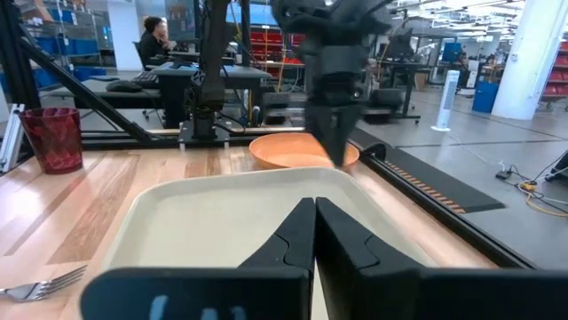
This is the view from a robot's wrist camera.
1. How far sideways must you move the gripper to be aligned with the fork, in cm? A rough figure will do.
Probably 28 cm to the left.
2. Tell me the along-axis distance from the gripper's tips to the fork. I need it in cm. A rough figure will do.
13 cm from the fingertips.
